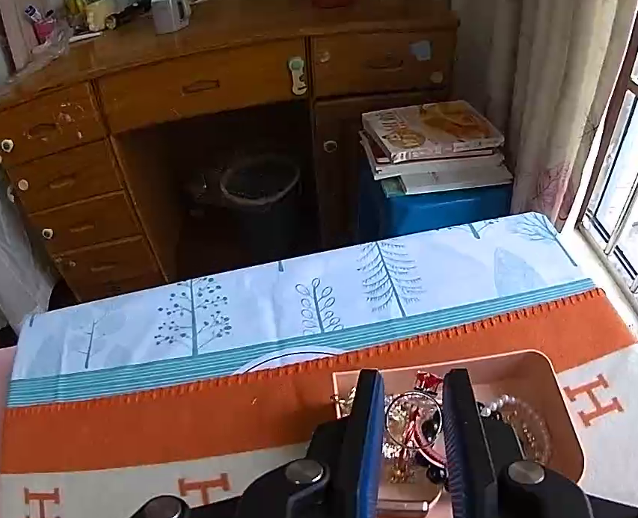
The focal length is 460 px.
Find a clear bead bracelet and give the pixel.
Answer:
[520, 421]

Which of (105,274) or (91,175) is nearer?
(91,175)

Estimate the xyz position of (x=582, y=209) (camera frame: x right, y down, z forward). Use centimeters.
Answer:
(62.1, -12.3, 96.4)

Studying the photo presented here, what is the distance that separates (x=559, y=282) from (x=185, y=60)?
0.863 metres

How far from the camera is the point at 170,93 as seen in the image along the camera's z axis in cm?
96.6

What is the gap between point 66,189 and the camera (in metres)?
1.083

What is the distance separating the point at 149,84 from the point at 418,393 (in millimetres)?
901

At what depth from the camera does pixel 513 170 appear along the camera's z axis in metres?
0.869

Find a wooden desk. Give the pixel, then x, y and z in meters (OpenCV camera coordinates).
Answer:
(227, 75), at (-0.215, -0.403, 0.957)

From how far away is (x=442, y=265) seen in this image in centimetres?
48.4

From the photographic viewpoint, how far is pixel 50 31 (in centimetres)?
109.7

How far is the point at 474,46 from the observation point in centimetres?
93.6

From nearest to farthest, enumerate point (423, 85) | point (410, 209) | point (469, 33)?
point (410, 209)
point (469, 33)
point (423, 85)

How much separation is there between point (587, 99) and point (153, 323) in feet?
2.165

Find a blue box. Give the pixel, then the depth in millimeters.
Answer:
(437, 204), 853 millimeters

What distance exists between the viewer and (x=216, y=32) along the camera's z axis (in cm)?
95.2

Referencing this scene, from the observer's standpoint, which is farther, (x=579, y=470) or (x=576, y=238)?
(x=576, y=238)

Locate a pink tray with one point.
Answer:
(554, 400)

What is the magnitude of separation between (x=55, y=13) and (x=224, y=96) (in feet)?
2.503

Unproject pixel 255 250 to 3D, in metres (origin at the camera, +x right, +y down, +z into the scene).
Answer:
(-0.196, -0.028, 1.406)

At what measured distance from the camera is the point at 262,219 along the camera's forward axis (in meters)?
1.312
